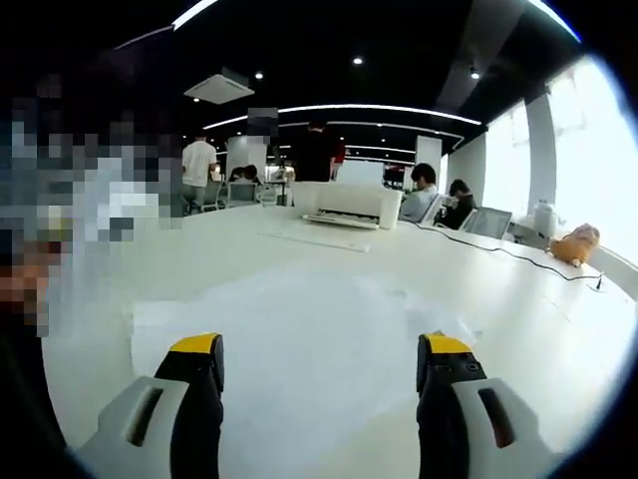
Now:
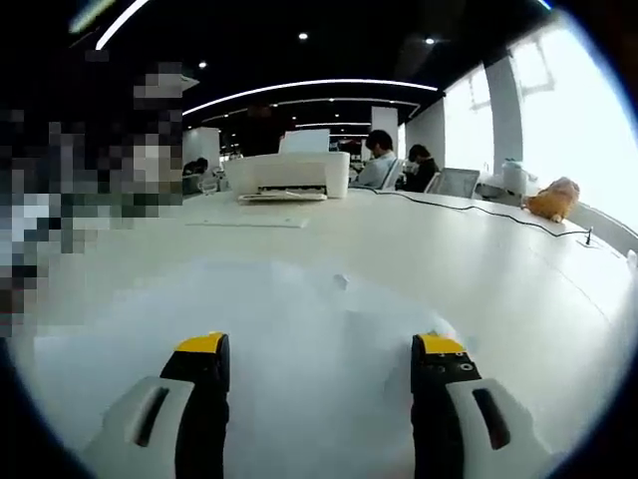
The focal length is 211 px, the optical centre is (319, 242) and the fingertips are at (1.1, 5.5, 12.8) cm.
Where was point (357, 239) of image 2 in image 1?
[408, 267]
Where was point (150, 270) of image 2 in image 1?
[236, 273]
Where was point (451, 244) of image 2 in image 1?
[476, 282]
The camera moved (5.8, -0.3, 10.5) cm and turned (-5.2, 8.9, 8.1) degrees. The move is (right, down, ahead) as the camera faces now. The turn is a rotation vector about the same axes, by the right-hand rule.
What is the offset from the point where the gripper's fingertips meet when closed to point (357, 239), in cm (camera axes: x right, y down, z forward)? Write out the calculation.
Match in image 1: (408, 267)
Lens distortion: too large to triangulate
Depth ≈ 30.3 cm
Right of the camera = (x − centre x) × depth / focal length = (357 − 319) × 30.3 / 211 = 5.5 cm
Down from the camera = (y − centre y) × depth / focal length = (239 − 242) × 30.3 / 211 = -0.4 cm
Offset = (right, down, depth) − fingertips = (5.5, -0.4, 30.3) − (1.1, 5.5, 12.8) = (4.4, -5.9, 17.5) cm
Between the fingers? no
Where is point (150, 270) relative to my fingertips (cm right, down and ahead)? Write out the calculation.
Match in image 1: (236, 273)
Lens distortion: too large to triangulate
Depth ≈ 21.2 cm
Right of the camera ≈ -22.7 cm
Down from the camera ≈ 3.8 cm
Offset = (right, down, depth) − fingertips = (-22.7, 3.8, 21.2) − (1.1, 5.5, 12.8) = (-23.8, -1.7, 8.4) cm
Between the fingers? no
